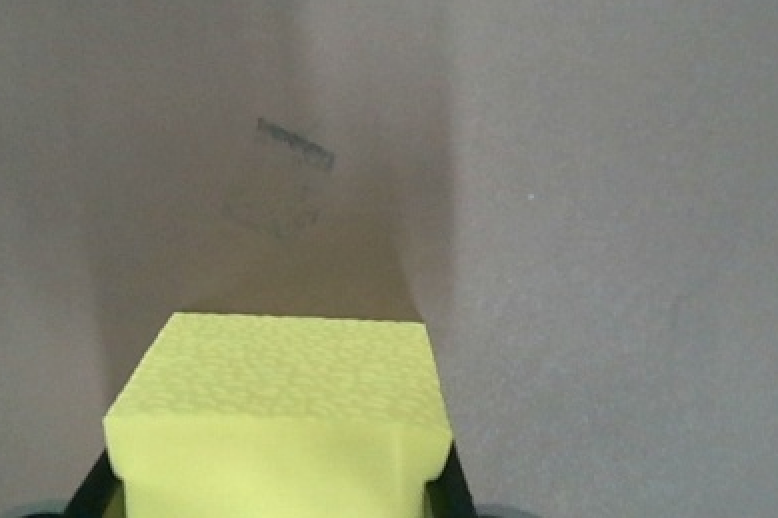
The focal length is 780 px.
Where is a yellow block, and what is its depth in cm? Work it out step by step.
Pixel: (279, 461)
Edge pixels: (125, 497), (425, 497)
Span in pixels = 425 − 125 = 300 px
Actual span ≈ 5.1 cm
Depth = focal length × actual span ÷ span in pixels = 780 × 5.1 ÷ 300 = 13.3 cm
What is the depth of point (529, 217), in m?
0.180
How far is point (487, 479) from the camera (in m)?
0.192
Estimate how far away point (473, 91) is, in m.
0.176
